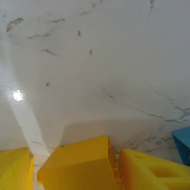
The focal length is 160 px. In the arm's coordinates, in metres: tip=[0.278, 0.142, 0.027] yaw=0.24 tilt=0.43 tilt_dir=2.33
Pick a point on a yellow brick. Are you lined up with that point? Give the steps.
Yellow brick: at (77, 164)
Where the gripper would land: (74, 156)
Offset right in the image ~ 0.005 m
Offset up in the image ~ 0.003 m
Image right, in the arm's axes = (cos(yaw), sin(yaw)) = (cos(0.24), sin(0.24)) = (0.971, 0.238)
Image up, in the arm's axes = (-sin(yaw), cos(yaw)) = (-0.238, 0.971)
Move = offset right * image right + offset up * image up = 0.005 * (0.971, 0.238) + 0.003 * (-0.238, 0.971) = (0.004, 0.004) m
Target = tip + move = (0.278, 0.142) + (0.004, 0.004) = (0.282, 0.146) m
Length of the move = sqrt(0.004**2 + 0.004**2) = 0.006 m
Lined up (within 0.02 m)? 0.006 < 0.02, so yes
